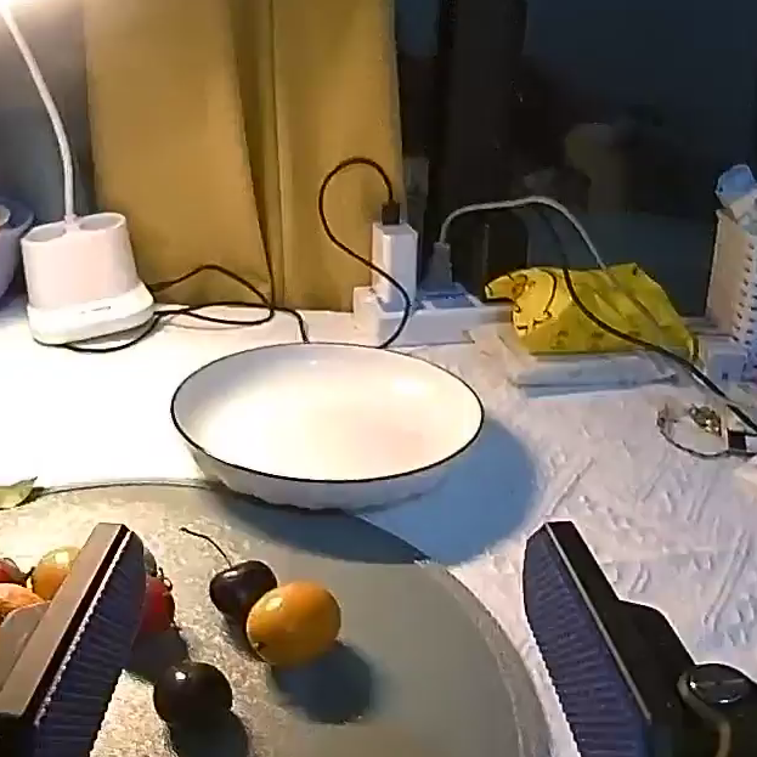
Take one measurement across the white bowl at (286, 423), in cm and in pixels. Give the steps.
Actual size ~ 17.3 cm
Edge pixels: (176, 425), (480, 425)
Apparent size = 480 - 176 = 304 px
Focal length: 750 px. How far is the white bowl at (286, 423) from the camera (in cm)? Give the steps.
Distance = focal length * actual size / apparent size = 750 * 17.3 / 304 = 42.7 cm
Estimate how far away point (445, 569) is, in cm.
34.1
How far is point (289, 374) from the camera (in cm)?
49.5
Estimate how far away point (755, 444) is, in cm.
42.4
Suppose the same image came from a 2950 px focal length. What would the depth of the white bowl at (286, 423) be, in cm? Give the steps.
Distance = focal length * actual size / apparent size = 2950 * 17.3 / 304 = 167.9 cm
